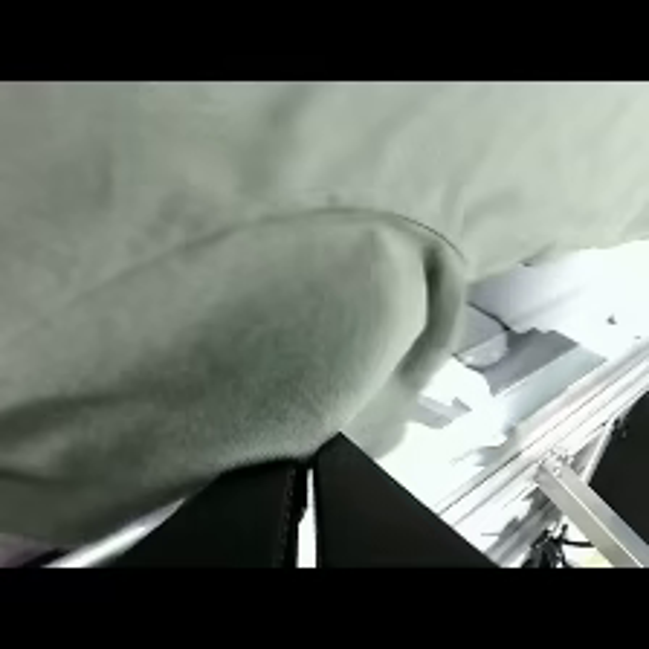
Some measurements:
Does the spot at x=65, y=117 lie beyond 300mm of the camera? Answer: No.
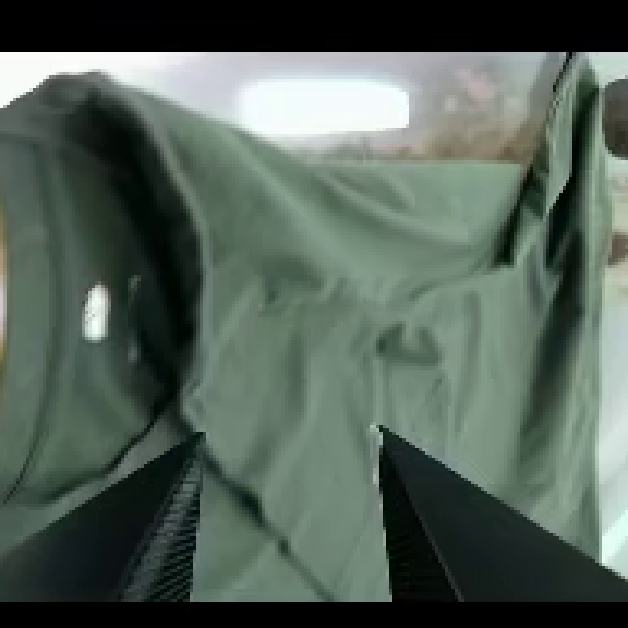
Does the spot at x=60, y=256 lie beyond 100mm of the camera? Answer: Yes.
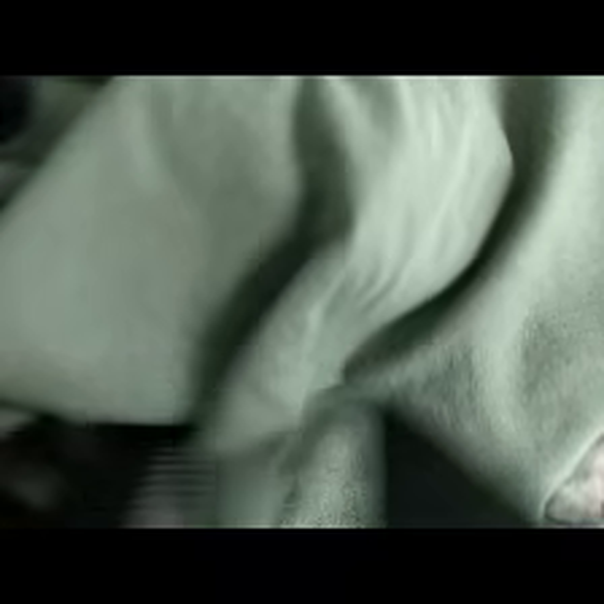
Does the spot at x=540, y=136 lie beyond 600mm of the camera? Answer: No.
